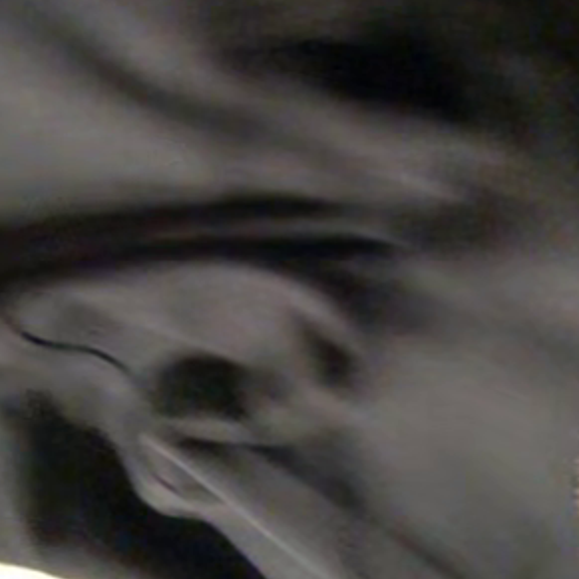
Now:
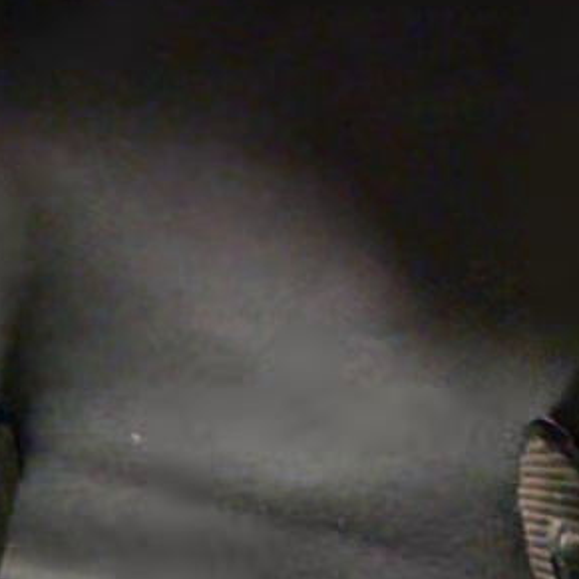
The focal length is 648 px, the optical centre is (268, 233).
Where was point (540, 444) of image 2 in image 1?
on the gripper
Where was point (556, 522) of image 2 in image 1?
on the gripper
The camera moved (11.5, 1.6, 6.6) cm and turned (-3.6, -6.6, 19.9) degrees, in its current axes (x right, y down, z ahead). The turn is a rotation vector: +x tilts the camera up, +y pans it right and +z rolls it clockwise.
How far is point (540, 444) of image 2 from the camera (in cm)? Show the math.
Same point in image 1: it moves with the camera, so can't triangulate
Estimated depth ≈ 8.9 cm
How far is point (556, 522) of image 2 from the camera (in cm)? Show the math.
Same point in image 1: it moves with the camera, so can't triangulate
Estimated depth ≈ 8.4 cm
